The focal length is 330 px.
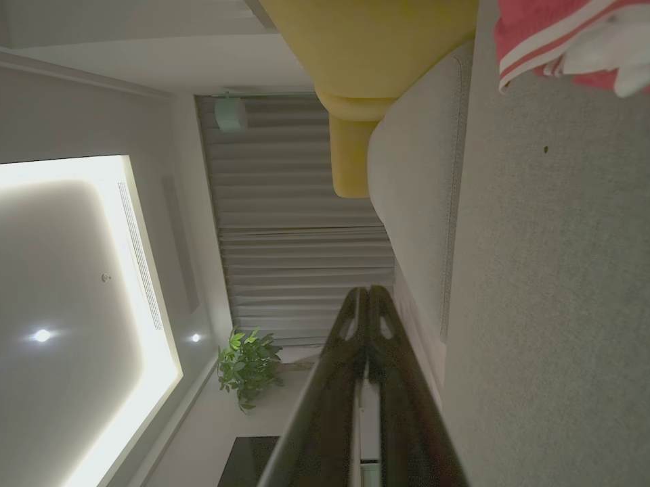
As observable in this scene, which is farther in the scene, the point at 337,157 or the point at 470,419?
the point at 337,157

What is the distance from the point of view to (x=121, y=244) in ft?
9.927

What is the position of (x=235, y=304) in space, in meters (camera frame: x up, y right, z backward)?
(-0.759, -1.094, -4.246)

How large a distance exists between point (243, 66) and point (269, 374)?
110.51 inches

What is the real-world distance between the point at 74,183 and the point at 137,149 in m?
0.731

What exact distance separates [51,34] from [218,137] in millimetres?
1976

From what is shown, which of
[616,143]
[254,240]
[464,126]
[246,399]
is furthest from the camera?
[254,240]

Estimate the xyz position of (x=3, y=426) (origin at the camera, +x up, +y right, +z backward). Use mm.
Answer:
(-1055, -1860, -1962)

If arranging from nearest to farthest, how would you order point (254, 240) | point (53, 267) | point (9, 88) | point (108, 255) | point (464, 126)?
point (464, 126) < point (9, 88) < point (53, 267) < point (108, 255) < point (254, 240)

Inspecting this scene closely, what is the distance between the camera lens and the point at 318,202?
12.382 ft

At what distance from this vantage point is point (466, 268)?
1.091ft

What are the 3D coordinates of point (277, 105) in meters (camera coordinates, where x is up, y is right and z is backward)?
(1.390, -0.462, -3.558)

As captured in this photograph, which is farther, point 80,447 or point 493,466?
point 80,447

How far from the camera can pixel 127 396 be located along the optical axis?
3039 millimetres

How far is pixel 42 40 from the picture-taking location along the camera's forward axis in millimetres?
1760

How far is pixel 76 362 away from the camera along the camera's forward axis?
2521 millimetres

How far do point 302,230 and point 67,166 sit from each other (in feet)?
6.839

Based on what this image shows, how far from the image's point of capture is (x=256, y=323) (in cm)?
430.2

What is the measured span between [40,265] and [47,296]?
21.2 centimetres

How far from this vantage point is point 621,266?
0.431 feet

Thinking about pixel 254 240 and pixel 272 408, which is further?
pixel 254 240

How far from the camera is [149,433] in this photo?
119.09 inches

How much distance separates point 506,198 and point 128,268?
3.396 metres
